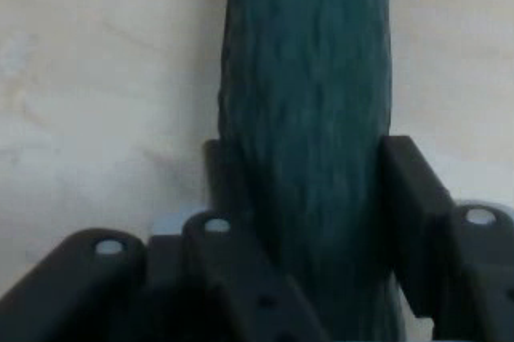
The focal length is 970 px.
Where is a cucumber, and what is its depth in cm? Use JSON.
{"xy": [305, 99], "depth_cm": 19.1}
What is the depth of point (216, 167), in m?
0.182
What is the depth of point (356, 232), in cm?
18.4
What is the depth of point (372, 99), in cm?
19.4
